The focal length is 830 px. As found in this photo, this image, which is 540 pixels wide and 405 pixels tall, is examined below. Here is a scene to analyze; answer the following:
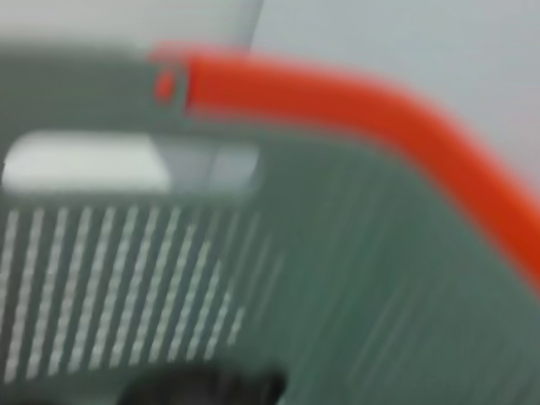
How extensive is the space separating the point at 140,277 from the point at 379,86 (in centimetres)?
13.9

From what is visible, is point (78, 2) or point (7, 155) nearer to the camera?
point (7, 155)

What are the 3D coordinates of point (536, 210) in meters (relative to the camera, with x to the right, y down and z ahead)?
(0.110, 0.003, 0.340)

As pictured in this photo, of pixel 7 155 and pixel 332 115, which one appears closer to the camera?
pixel 7 155

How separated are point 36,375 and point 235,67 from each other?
0.17 meters

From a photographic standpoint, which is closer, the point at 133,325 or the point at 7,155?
the point at 7,155

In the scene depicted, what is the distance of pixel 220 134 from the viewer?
0.36m

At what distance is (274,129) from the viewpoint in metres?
0.37

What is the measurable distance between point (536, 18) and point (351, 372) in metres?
0.20

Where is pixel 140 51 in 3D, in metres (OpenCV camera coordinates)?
(-0.049, -0.057, 0.329)

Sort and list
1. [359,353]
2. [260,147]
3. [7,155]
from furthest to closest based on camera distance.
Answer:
[359,353]
[260,147]
[7,155]

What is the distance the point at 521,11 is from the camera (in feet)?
1.29

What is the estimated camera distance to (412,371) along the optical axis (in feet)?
1.29

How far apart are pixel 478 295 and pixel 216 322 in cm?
13.5

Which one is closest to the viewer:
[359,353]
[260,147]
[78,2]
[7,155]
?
[7,155]

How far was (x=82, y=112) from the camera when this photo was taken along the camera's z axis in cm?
32.4

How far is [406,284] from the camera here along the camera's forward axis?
15.58 inches

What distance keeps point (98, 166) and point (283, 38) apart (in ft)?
0.53

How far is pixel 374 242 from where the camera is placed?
406mm

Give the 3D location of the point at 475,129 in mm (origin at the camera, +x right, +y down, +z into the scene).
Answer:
(102, -36, 413)

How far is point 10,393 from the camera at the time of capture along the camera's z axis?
39.0 centimetres

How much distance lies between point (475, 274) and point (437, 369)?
0.05 m

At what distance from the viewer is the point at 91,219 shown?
0.36m
